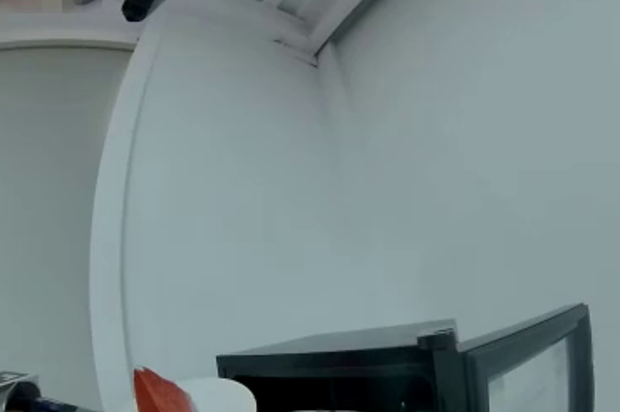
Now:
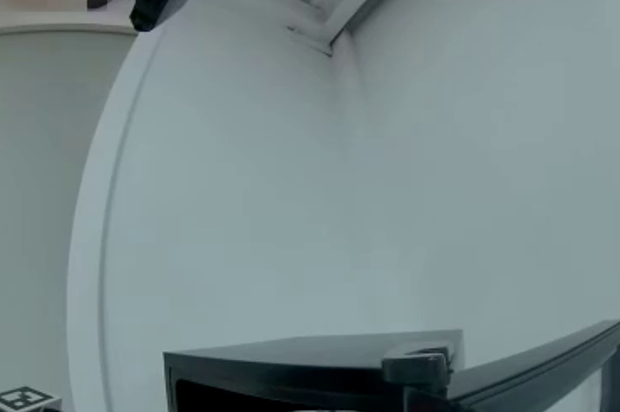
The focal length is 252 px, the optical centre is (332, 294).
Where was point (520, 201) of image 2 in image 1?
[497, 198]
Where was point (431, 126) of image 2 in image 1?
[414, 132]
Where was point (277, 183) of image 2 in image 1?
[276, 192]
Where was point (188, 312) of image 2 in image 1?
[206, 315]
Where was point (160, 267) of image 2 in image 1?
[177, 276]
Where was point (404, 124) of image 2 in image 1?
[390, 130]
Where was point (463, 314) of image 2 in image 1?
[452, 300]
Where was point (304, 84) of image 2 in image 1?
[293, 95]
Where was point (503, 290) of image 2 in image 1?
[486, 277]
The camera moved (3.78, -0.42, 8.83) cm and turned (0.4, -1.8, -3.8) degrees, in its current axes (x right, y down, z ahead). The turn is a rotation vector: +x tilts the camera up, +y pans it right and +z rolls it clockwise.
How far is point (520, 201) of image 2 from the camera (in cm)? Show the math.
Match in image 1: (497, 198)
Lens distortion: too large to triangulate
Estimated depth ~ 61.1 cm
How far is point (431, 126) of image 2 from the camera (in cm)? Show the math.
Match in image 1: (414, 132)
Lens distortion: too large to triangulate
Estimated depth ~ 81.6 cm
